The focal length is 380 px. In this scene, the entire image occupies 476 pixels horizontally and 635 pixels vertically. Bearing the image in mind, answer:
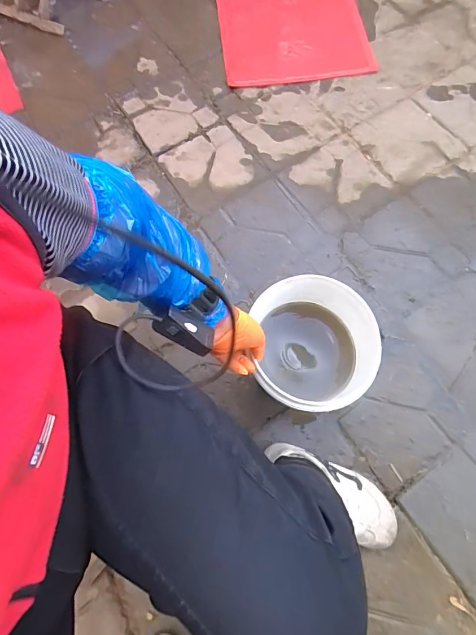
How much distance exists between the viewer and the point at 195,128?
96.5 centimetres

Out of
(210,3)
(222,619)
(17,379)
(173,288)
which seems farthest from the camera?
(210,3)

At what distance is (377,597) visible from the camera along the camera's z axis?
698mm

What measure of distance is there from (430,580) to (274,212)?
2.436 feet

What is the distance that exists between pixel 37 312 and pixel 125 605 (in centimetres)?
70.6

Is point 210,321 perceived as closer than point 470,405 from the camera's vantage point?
Yes

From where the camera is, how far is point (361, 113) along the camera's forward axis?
0.951 metres

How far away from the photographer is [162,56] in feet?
3.378

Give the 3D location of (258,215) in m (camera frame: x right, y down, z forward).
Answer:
(0.051, -0.254, 0.889)

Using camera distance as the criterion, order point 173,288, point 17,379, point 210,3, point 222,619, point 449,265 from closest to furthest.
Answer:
point 17,379
point 222,619
point 173,288
point 449,265
point 210,3

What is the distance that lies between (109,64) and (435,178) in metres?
1.023

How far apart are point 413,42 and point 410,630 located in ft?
4.502

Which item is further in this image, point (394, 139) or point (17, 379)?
point (394, 139)

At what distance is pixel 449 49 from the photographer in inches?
39.05

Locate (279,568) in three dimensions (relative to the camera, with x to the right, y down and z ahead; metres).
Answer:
(0.032, 0.185, 0.326)

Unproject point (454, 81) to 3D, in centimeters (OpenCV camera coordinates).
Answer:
(61.5, -67.3, 96.8)

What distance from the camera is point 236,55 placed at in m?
1.055

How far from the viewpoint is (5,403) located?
7.41 inches

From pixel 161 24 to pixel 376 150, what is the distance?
2.562 feet

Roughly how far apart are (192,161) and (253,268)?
1.121 feet

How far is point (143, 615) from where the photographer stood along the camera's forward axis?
0.719m

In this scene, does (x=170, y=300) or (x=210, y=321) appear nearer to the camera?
(x=170, y=300)

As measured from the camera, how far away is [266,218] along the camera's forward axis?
2.911 ft
